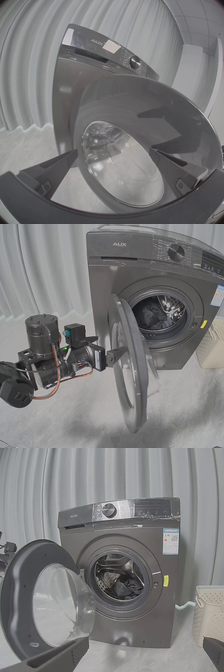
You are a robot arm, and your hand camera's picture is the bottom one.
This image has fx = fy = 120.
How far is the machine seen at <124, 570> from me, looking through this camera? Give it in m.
0.846 metres.
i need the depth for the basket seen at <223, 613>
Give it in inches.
16.7 inches.
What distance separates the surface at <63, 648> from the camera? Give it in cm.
7.6 centimetres.
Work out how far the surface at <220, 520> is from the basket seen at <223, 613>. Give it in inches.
31.6 inches.
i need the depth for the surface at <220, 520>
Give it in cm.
77.0 centimetres.
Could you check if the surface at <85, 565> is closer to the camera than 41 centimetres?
No.
